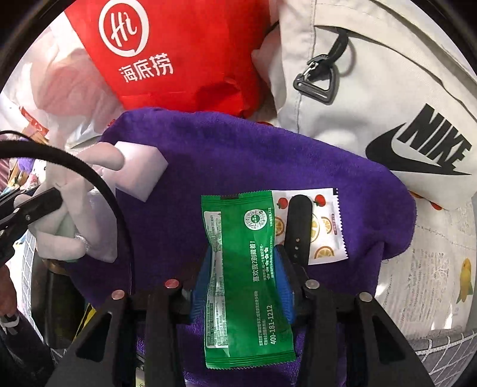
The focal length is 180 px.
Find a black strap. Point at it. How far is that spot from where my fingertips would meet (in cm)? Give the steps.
Where the fingertips would meet: pixel (243, 253), depth ≈ 12.9 cm
Black strap: pixel (298, 226), depth ≈ 14.0 cm
Forward = object depth - fingertip depth = 14.0 - 12.9 = 1.1 cm
Right of the fingertips ≈ 4.3 cm
Down from the fingertips ≈ -1.8 cm
Total distance = sqrt(forward^2 + right^2 + down^2) = sqrt(1.1^2 + 4.3^2 + (-1.8)^2) = 4.8 cm
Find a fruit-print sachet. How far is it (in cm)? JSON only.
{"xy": [325, 228], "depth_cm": 13.7}
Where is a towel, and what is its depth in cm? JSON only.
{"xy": [239, 149], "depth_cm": 17.2}
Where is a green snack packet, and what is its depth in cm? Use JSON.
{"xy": [244, 268], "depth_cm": 13.3}
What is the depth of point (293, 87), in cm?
12.3
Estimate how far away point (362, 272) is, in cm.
10.3
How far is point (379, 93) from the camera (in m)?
0.09
